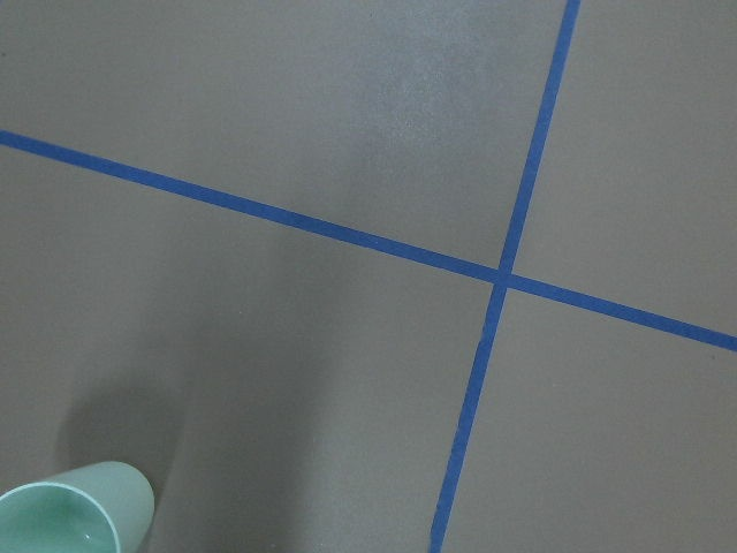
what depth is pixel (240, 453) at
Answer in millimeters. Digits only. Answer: 360
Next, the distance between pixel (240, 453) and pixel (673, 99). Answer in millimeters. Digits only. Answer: 410
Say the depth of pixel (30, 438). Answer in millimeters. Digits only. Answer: 353
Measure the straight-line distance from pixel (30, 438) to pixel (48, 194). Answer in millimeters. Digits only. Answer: 167
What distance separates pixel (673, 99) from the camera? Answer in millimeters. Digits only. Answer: 404
